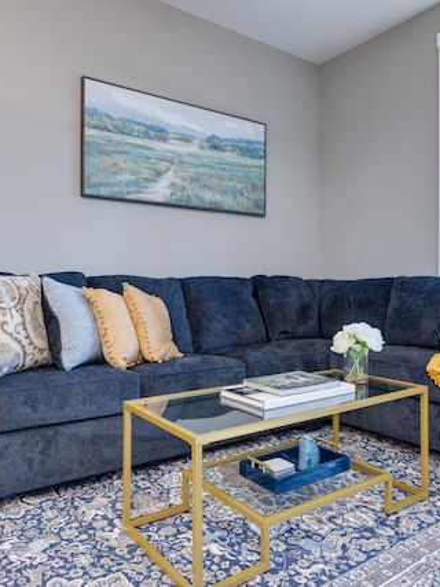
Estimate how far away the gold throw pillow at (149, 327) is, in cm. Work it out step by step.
Edge pixels: (128, 283), (155, 362)
Actual size ≈ 42.3 cm
Size in pixels = √((155 - 128)² + (362 - 283)²) = 83 px
Focal length ≈ 490 px
Distance = focal length · actual size / size in pixels = 490 · 42.3 / 83 = 249.7 cm
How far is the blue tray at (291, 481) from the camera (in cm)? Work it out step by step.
Edge pixels: (248, 480), (347, 455)
Actual size ≈ 34.5 cm
Size in pixels = √((347 - 248)² + (480 - 455)²) = 102 px
Distance = focal length · actual size / size in pixels = 490 · 34.5 / 102 = 165.7 cm
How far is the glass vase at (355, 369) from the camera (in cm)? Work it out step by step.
Edge pixels: (356, 353), (356, 385)
Actual size ≈ 13.3 cm
Size in pixels = 385 - 353 = 32 px
Distance = focal length · actual size / size in pixels = 490 · 13.3 / 32 = 203.7 cm
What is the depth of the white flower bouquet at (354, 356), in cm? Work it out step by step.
Edge pixels: (357, 322), (357, 384)
Actual size ≈ 24.4 cm
Size in pixels = 384 - 322 = 62 px
Distance = focal length · actual size / size in pixels = 490 · 24.4 / 62 = 192.8 cm
